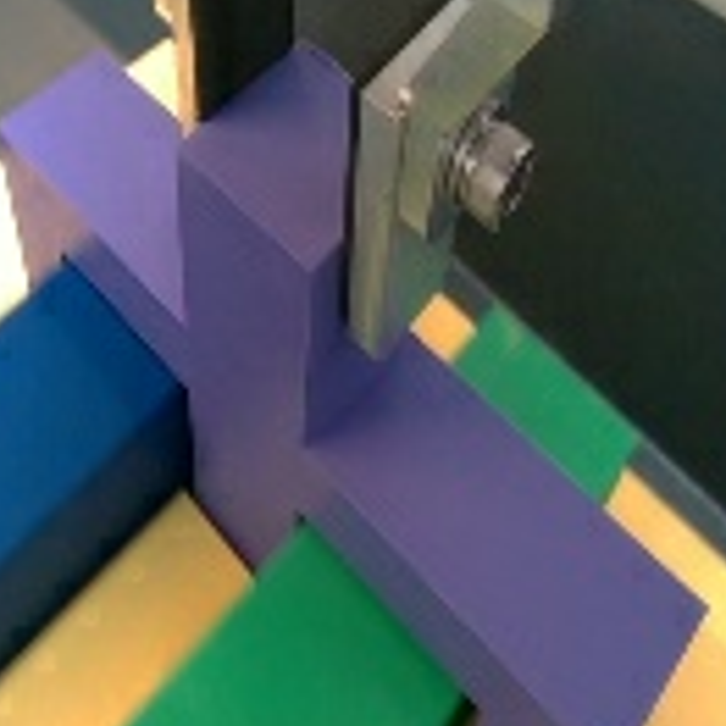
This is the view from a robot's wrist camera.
### Work out how far point 307,706 is from point 562,640. [m] No need to be exact. Number only.
0.04

### camera to point 562,640 distance pls
[m] No need to be exact. Number only.
0.14

### Please report the distance between the lens and point 573,584. [m] No need to be exact. Number only.
0.15

### How much greater is the camera distance to point 695,462 than to point 69,396, in m? No need to be exact. Number only.
0.11

### For this image, determine the depth of point 617,601. [m] No need to be exact. Number only.
0.15

### I want to know how far point 307,706 is from the camera. [m] No need to be exact. Number only.
0.15

### how far away is point 63,41 from the camera in this shot
[m] No need to be exact. Number only.
0.35

